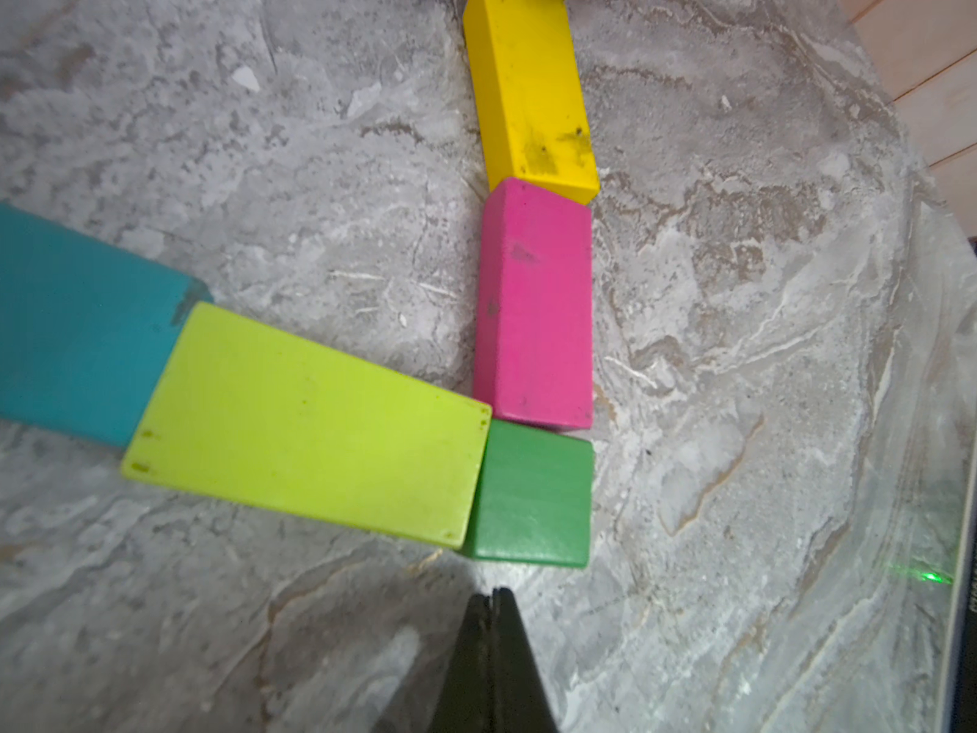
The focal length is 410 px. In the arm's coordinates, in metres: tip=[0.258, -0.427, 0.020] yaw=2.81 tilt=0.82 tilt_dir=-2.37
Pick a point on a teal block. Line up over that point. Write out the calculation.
Teal block: pixel (30, 310)
Going straight down, the gripper lands at: (483, 602)
Error right in the image ≈ -0.083 m
Error up in the image ≈ 0.050 m
Image right, in the arm's axes = (cos(yaw), sin(yaw)) = (cos(2.81), sin(2.81)) = (-0.946, 0.326)
Image up, in the arm's axes = (-sin(yaw), cos(yaw)) = (-0.326, -0.946)
Move = error right * image right + error up * image up = -0.083 * (-0.946, 0.326) + 0.050 * (-0.326, -0.946) = (0.062, -0.074) m
New position = tip + move = (0.258, -0.427) + (0.062, -0.074) = (0.320, -0.501) m
Distance to move = sqrt(0.062^2 + (-0.074)^2) = 0.097 m
Already lined up (within 0.02 m)? 0.097 >= 0.02, so no
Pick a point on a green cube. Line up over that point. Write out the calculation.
Green cube: pixel (531, 495)
Going straight down, the gripper lands at: (483, 602)
Error right in the image ≈ 0.005 m
Error up in the image ≈ 0.024 m
Image right, in the arm's axes = (cos(yaw), sin(yaw)) = (cos(2.81), sin(2.81)) = (-0.946, 0.326)
Image up, in the arm's axes = (-sin(yaw), cos(yaw)) = (-0.326, -0.946)
Move = error right * image right + error up * image up = 0.005 * (-0.946, 0.326) + 0.024 * (-0.326, -0.946) = (-0.013, -0.021) m
New position = tip + move = (0.258, -0.427) + (-0.013, -0.021) = (0.245, -0.448) m
Distance to move = sqrt((-0.013)^2 + (-0.021)^2) = 0.025 m
Already lined up (within 0.02 m)? 0.025 >= 0.02, so no
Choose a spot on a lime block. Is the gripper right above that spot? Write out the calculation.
Lime block: pixel (308, 425)
Going straight down, the gripper lands at: (483, 602)
Error right in the image ≈ -0.043 m
Error up in the image ≈ 0.036 m
Image right, in the arm's axes = (cos(yaw), sin(yaw)) = (cos(2.81), sin(2.81)) = (-0.946, 0.326)
Image up, in the arm's axes = (-sin(yaw), cos(yaw)) = (-0.326, -0.946)
Move = error right * image right + error up * image up = -0.043 * (-0.946, 0.326) + 0.036 * (-0.326, -0.946) = (0.029, -0.048) m
New position = tip + move = (0.258, -0.427) + (0.029, -0.048) = (0.287, -0.475) m
Distance to move = sqrt(0.029^2 + (-0.048)^2) = 0.056 m
Lined up (within 0.02 m)? 0.056 >= 0.02, so no
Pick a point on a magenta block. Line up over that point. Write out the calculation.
Magenta block: pixel (534, 304)
Going straight down, the gripper lands at: (483, 602)
Error right in the image ≈ 0.006 m
Error up in the image ≈ 0.066 m
Image right, in the arm's axes = (cos(yaw), sin(yaw)) = (cos(2.81), sin(2.81)) = (-0.946, 0.326)
Image up, in the arm's axes = (-sin(yaw), cos(yaw)) = (-0.326, -0.946)
Move = error right * image right + error up * image up = 0.006 * (-0.946, 0.326) + 0.066 * (-0.326, -0.946) = (-0.027, -0.060) m
New position = tip + move = (0.258, -0.427) + (-0.027, -0.060) = (0.231, -0.487) m
Distance to move = sqrt((-0.027)^2 + (-0.060)^2) = 0.066 m
Already lined up (within 0.02 m)? 0.066 >= 0.02, so no
